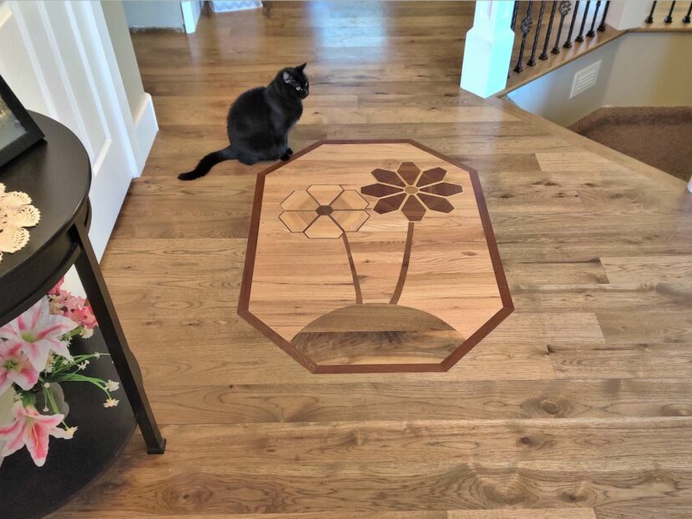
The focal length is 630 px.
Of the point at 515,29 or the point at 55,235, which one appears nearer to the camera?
the point at 55,235

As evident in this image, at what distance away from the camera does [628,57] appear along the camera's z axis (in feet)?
11.5

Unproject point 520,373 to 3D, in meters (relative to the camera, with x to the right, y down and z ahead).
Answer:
(0.49, 0.32, 1.75)

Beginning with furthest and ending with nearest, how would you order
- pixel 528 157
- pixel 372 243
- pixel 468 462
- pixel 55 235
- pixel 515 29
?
pixel 515 29
pixel 528 157
pixel 372 243
pixel 468 462
pixel 55 235

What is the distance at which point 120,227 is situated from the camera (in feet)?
7.45

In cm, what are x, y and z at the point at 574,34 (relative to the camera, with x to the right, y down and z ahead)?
(123, -121, 338)

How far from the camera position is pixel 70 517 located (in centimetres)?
147

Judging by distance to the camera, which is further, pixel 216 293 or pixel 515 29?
pixel 515 29

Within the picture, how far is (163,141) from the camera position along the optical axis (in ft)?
8.88

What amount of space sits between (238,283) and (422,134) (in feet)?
3.78

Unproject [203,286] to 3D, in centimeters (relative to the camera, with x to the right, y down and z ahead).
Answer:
(-46, 9, 204)

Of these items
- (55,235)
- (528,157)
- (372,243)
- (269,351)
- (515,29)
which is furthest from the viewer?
(515,29)

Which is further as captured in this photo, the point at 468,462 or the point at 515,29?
the point at 515,29

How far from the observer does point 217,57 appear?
333cm

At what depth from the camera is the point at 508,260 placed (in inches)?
83.1

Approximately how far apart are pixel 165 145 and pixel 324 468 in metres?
1.66

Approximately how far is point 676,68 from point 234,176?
272 centimetres

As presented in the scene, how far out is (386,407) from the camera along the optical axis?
5.51 feet

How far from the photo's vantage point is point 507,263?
2103 mm

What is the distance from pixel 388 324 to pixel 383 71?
1.76 meters

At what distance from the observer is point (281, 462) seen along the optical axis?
157 centimetres

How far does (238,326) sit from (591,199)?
139 cm

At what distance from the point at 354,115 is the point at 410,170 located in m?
0.50
